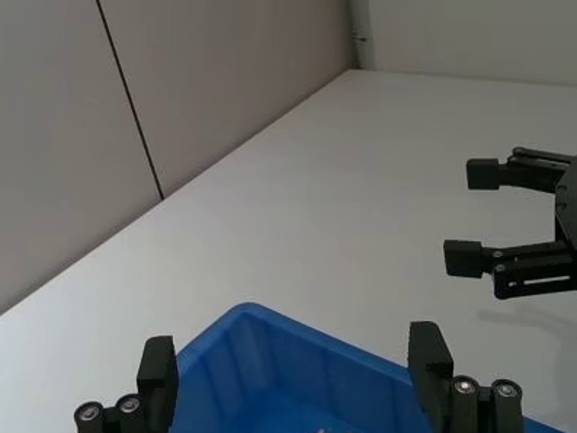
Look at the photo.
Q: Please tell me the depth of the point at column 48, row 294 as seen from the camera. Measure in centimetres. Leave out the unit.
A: 55
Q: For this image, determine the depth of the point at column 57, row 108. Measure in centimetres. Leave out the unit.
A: 54
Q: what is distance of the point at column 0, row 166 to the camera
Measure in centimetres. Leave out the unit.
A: 51
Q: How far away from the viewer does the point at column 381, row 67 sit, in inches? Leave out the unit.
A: 35
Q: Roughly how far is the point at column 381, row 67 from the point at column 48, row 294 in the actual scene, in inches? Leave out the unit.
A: 23
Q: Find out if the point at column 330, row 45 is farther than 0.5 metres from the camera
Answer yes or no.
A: Yes
